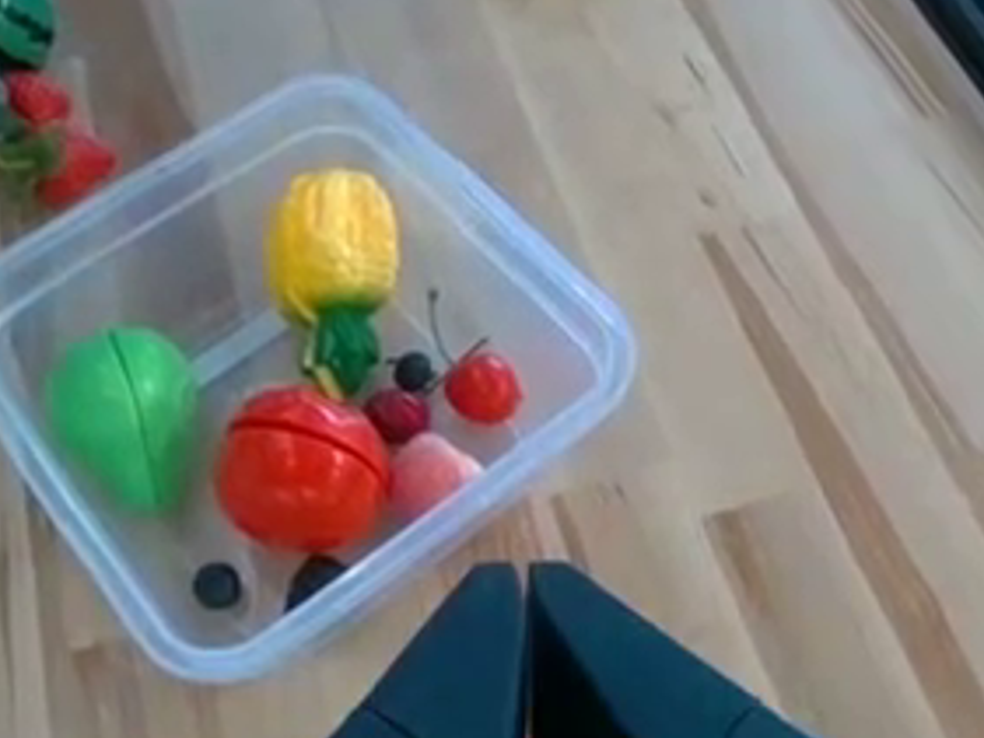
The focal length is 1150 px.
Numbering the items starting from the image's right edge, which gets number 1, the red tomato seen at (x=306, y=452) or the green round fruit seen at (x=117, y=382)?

The red tomato

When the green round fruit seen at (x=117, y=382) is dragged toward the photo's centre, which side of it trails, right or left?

Left

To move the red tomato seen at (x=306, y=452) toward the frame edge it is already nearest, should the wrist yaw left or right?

Right

